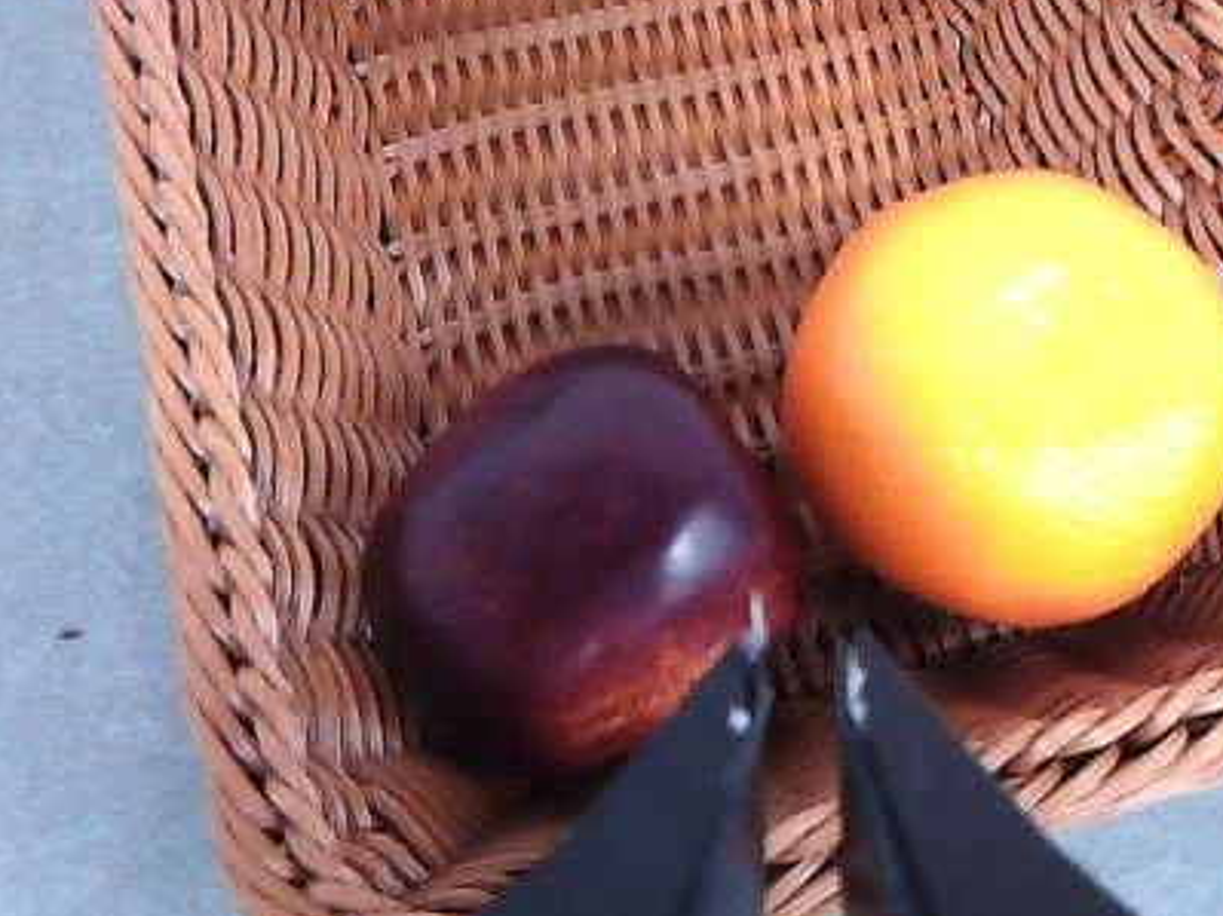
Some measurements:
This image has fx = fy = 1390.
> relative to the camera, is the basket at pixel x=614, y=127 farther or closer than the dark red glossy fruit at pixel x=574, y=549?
Farther.
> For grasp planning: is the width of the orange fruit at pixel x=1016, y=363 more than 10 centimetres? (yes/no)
No.
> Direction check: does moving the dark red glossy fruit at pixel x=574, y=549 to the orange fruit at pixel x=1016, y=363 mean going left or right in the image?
Right.
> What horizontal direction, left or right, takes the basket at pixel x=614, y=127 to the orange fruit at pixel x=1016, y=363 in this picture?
Right.
